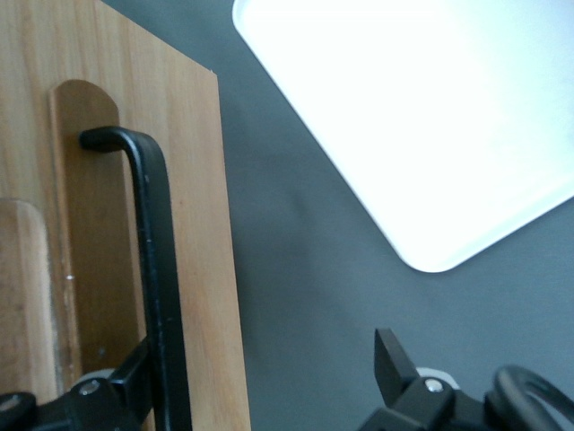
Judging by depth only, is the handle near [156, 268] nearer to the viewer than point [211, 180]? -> Yes.
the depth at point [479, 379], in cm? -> I'd say 32.3 cm.
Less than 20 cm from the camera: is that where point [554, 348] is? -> No.
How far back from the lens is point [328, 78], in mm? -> Roughly 366 mm from the viewpoint.
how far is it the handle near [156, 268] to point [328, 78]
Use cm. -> Approximately 30.9 cm.
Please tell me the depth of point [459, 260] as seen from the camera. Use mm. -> 324 mm from the camera.
